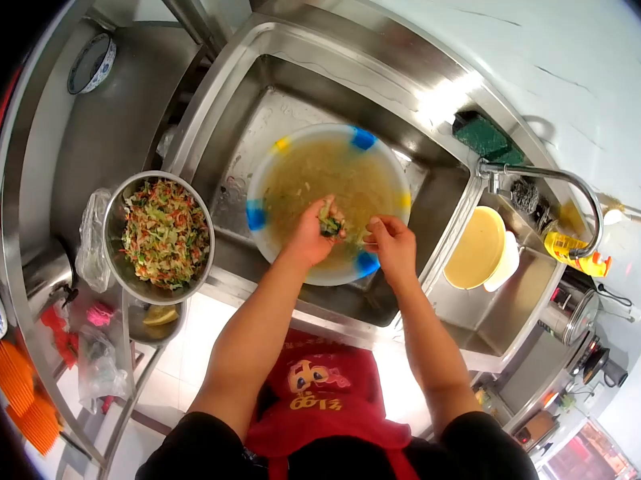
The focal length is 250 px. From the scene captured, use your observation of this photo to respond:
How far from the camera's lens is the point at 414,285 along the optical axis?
373mm

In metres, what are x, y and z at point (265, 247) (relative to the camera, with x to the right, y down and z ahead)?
(-0.124, 0.016, 0.541)

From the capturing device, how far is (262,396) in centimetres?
42.2

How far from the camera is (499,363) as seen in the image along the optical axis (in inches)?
23.77

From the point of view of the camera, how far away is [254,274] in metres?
0.531

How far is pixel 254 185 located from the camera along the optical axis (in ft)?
1.653

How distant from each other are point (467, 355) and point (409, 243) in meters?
0.491

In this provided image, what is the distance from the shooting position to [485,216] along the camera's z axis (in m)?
0.574

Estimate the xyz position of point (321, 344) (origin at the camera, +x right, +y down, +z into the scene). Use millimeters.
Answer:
(-1, 268, 596)

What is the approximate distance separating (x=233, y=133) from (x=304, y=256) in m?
0.365

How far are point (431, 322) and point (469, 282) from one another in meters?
0.485

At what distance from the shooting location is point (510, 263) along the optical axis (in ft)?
2.228

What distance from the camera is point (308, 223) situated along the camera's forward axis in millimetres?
398

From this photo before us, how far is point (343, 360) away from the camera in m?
0.529

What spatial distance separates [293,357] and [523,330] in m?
0.788

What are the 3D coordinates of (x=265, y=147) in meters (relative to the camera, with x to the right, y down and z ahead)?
(-0.142, -0.233, 0.583)
